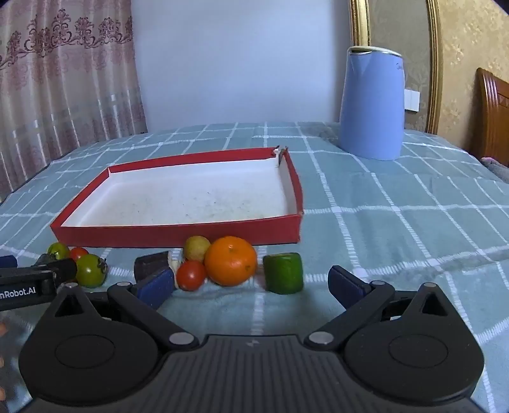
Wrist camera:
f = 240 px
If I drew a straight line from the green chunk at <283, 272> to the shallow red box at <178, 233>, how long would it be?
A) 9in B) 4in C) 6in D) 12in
B

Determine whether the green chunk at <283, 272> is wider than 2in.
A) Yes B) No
B

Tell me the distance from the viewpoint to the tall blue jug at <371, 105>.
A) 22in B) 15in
B

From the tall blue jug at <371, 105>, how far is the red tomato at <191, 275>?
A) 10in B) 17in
B

